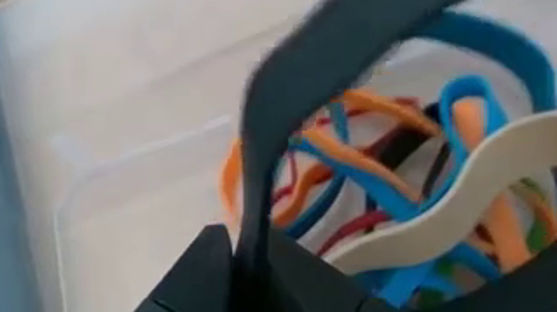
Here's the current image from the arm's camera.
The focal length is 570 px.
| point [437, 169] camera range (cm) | 18.9 |
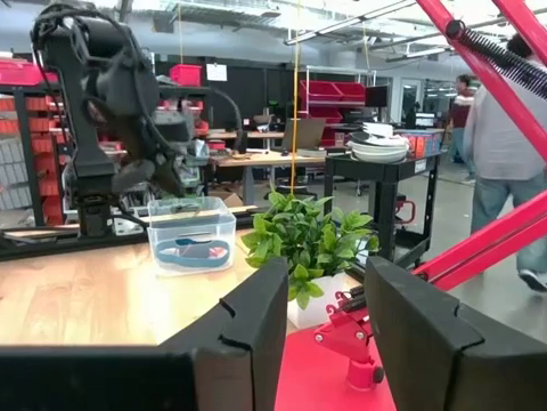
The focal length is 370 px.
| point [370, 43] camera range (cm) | 499.2 |
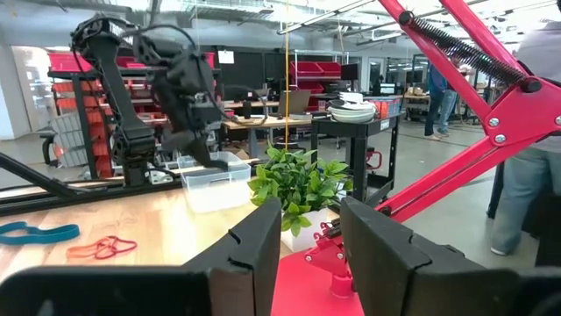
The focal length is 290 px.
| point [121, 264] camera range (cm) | 40.4 |
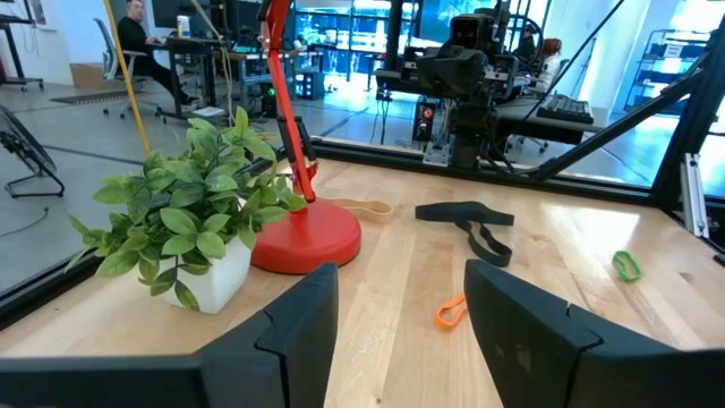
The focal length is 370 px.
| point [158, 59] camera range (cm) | 447.4 |
